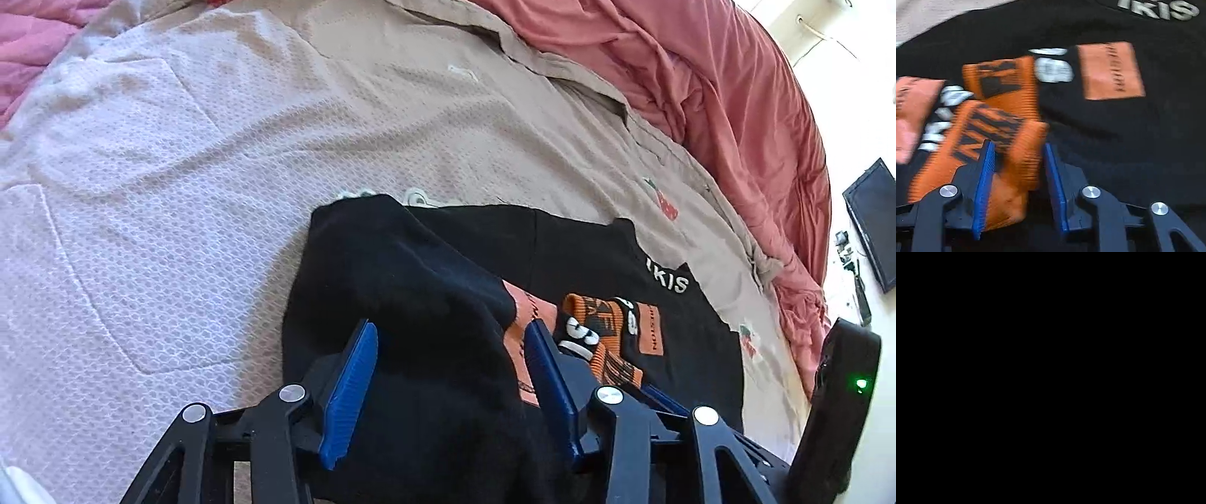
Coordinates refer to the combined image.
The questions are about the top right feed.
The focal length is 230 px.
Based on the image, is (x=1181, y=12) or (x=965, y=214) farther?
(x=1181, y=12)

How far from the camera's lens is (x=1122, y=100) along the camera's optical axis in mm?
152

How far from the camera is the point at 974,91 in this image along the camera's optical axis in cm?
14.6

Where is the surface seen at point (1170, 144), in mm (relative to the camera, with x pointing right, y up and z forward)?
(81, -15, 142)

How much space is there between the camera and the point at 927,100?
0.451 ft

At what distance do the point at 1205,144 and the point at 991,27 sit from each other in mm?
194

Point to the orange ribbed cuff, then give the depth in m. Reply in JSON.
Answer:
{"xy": [1006, 144], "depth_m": 0.119}

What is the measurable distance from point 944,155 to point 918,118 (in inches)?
1.52

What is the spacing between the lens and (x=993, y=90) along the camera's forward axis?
0.14 meters

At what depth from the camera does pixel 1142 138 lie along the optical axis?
0.14 metres

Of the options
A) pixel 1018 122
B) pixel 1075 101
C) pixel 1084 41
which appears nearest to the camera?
pixel 1018 122

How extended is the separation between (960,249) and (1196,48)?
0.23 m

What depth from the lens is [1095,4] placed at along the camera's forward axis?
0.18 meters

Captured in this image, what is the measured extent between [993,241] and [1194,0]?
278 millimetres

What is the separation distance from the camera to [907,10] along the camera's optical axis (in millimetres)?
204

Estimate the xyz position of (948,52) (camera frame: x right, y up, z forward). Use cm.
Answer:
(-8.5, 6.0, 17.1)

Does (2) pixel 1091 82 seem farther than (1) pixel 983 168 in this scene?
Yes

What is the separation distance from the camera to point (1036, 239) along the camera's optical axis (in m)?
0.12
